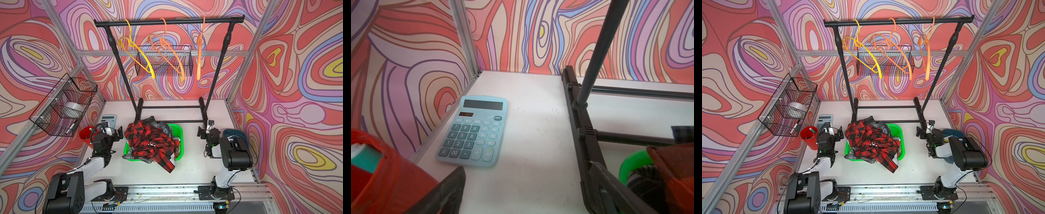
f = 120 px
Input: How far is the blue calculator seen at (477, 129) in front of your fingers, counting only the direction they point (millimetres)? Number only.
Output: 144
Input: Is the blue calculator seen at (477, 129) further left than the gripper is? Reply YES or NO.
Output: YES
